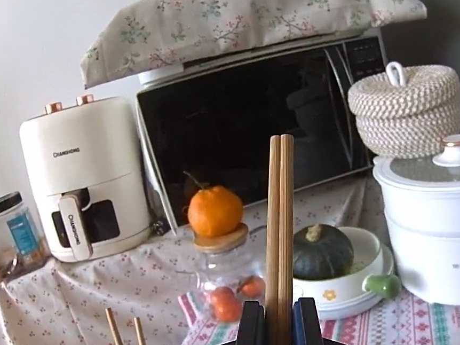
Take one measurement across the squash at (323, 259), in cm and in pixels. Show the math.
Real size: about 8.0 cm
Edges: (323, 224), (323, 280)
Size in the image = 280 - 224 = 56 px
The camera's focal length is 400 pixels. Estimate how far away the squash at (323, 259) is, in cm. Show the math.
Depth = focal length * real size / size in the image = 400 * 8.0 / 56 = 57.1 cm
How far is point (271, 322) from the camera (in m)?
0.12
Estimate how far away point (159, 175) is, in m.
0.65
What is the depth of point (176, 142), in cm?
64.0
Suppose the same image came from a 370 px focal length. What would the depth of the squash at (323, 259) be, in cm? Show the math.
Depth = focal length * real size / size in the image = 370 * 8.0 / 56 = 52.9 cm
